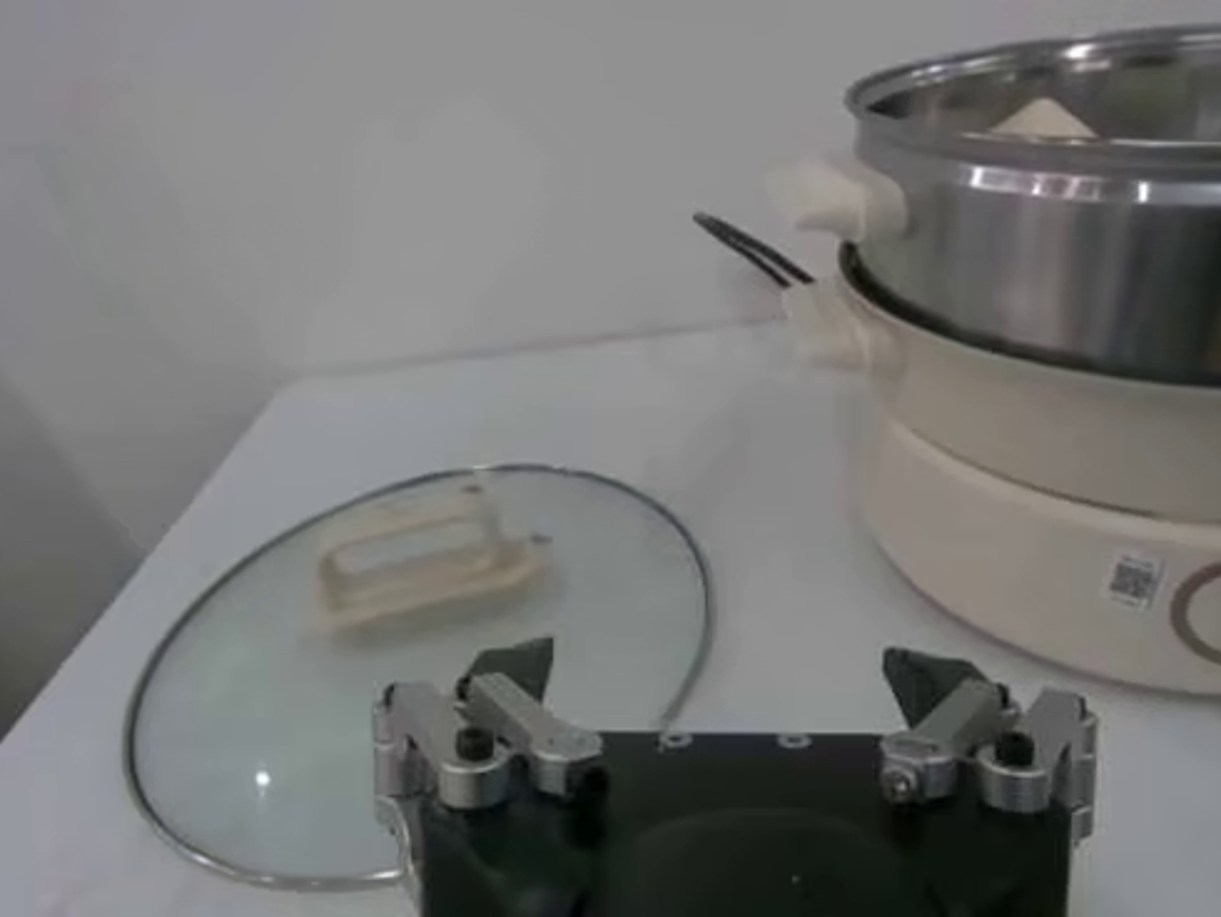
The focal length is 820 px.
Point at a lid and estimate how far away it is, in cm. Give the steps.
Position in the image: (469, 561)
Edge pixels: (147, 816), (670, 516)
Apparent size = sqrt((670 - 147)^2 + (816 - 516)^2) = 603 px
True size ≈ 27.3 cm
Depth = focal length * true size / apparent size = 820 * 27.3 / 603 = 37.1 cm
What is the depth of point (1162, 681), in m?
0.32
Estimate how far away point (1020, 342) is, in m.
0.29
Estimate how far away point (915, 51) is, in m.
0.59
